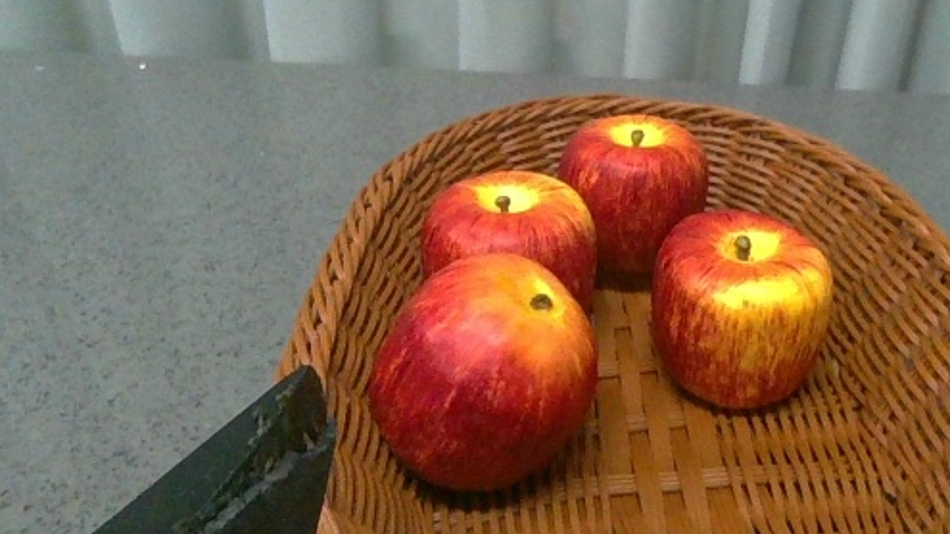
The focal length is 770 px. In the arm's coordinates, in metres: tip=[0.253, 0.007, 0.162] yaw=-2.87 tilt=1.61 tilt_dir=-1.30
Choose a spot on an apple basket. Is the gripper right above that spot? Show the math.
Apple basket: pixel (910, 283)
Going straight down, the gripper lands: below the picture
Error right in the picture ≈ 0.133 m
Error up in the picture ≈ 0.178 m
Picture right, in the arm's axes = (cos(yaw), sin(yaw)) = (cos(-2.87), sin(-2.87)) = (-0.963, -0.268)
Picture up, in the arm's axes = (-sin(yaw), cos(yaw)) = (0.268, -0.963)
Move = error right × picture right + error up × picture up = 0.133 × (-0.963, -0.268) + 0.178 × (0.268, -0.963) = (-0.080, -0.207) m
New position = tip + move = (0.253, 0.007) + (-0.080, -0.207) = (0.173, -0.200) m
Length of the move = √((-0.080)² + (-0.207)²) = 0.222 m
Lined up (within 0.02 m)? 0.222 ≥ 0.02, so no
